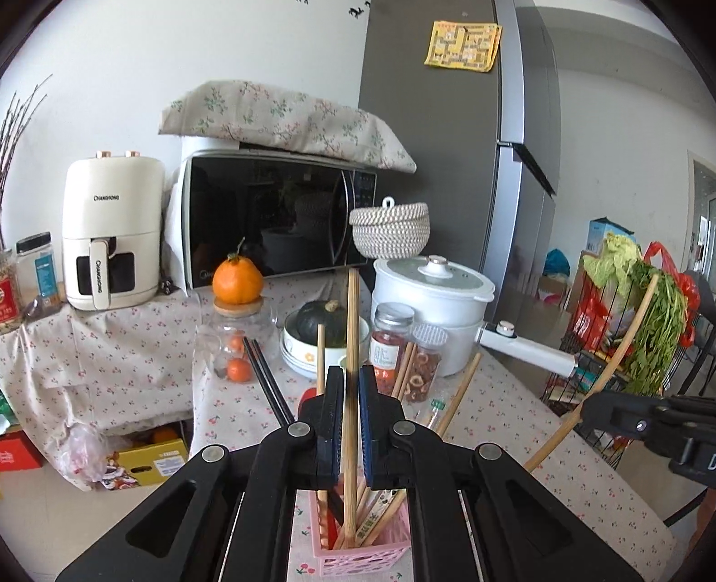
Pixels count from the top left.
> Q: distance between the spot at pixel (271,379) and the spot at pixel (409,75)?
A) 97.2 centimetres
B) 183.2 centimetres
A) 97.2 centimetres
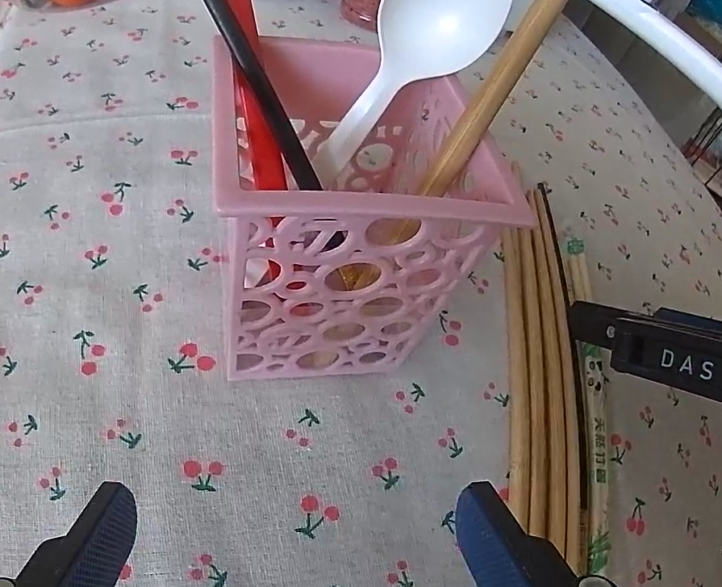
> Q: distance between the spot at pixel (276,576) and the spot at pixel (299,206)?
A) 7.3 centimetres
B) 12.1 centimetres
B) 12.1 centimetres
